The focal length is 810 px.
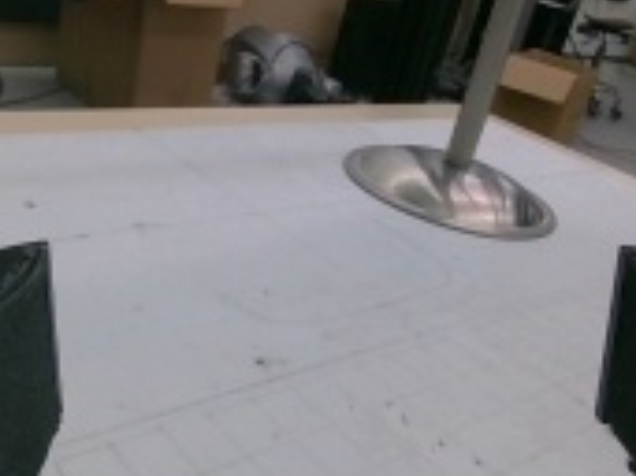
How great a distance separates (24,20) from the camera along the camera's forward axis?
2.547m

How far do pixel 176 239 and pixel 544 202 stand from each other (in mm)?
294

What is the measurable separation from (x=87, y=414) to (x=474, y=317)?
208mm

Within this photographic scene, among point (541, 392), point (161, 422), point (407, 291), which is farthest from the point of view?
point (407, 291)

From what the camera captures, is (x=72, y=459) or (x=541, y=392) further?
(x=541, y=392)

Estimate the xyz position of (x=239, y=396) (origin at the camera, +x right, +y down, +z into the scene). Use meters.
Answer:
(-0.029, 0.058, 0.295)

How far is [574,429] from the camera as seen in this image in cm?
33.2

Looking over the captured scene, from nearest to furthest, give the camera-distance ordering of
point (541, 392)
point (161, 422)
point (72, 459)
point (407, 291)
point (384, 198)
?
point (72, 459)
point (161, 422)
point (541, 392)
point (407, 291)
point (384, 198)

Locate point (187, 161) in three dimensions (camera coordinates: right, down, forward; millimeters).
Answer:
(-82, -47, 499)

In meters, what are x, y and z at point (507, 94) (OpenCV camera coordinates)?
(0.703, -0.536, 3.107)

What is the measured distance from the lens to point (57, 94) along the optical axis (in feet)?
8.217

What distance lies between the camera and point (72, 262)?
35.1 cm

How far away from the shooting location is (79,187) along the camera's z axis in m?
0.423

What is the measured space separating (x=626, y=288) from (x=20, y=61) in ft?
9.072

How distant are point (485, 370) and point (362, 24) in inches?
122.43

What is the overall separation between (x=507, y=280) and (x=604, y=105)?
3974mm

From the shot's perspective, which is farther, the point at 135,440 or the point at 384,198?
the point at 384,198

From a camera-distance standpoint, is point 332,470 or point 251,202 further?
point 251,202

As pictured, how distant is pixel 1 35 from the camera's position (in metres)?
2.524

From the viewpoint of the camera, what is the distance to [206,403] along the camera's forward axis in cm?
28.5

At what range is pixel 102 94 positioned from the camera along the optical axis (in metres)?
2.465

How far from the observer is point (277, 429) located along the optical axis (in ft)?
0.927

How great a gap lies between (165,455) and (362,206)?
0.272 metres
